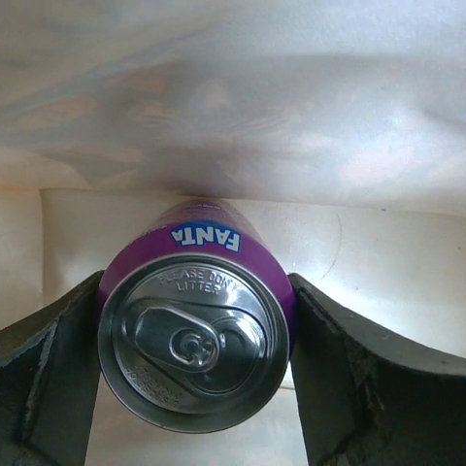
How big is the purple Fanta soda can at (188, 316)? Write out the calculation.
Physical span ≈ 6.1 cm
Endpoints: (127, 246), (265, 404)
Span in pixels = sqrt((265 - 127)^2 + (404 - 246)^2) = 210 px
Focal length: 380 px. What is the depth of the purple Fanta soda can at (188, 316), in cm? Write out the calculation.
Distance from the camera = focal length * physical span / span in pixels = 380 * 6.1 / 210 = 11.0 cm
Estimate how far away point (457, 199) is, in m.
0.201
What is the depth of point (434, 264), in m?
0.207
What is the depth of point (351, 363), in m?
0.078
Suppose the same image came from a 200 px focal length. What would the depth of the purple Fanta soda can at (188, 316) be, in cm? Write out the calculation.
Distance from the camera = focal length * physical span / span in pixels = 200 * 6.1 / 210 = 5.8 cm
